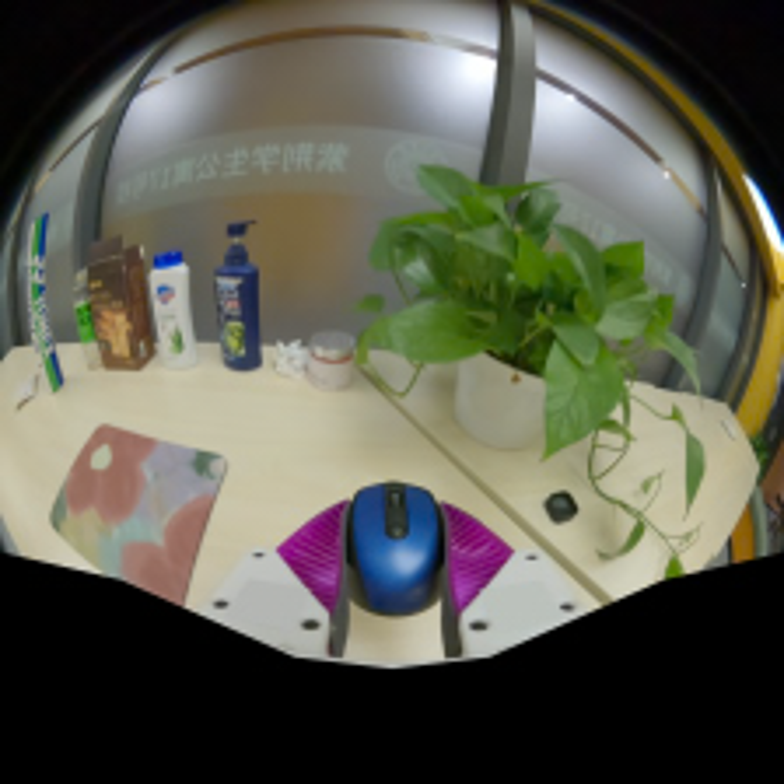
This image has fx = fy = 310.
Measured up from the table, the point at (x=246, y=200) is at 27 cm.
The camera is 27 cm above the table.
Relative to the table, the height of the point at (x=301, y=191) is 29 cm.
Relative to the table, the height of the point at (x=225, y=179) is 33 cm.
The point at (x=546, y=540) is 0 cm above the table.
